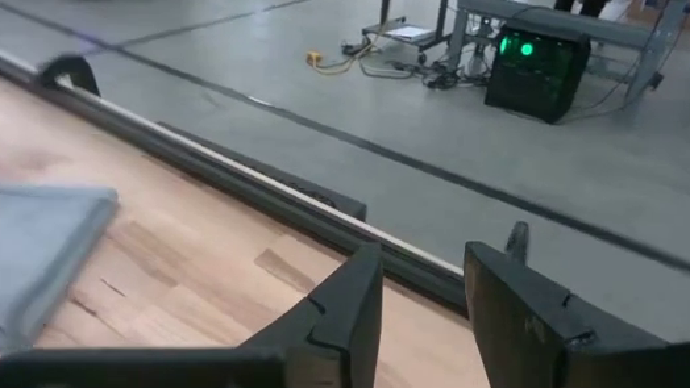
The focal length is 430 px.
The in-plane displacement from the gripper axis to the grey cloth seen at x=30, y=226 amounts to 11 inches left and 4 inches down.
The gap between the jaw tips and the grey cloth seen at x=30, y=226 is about 14 inches.
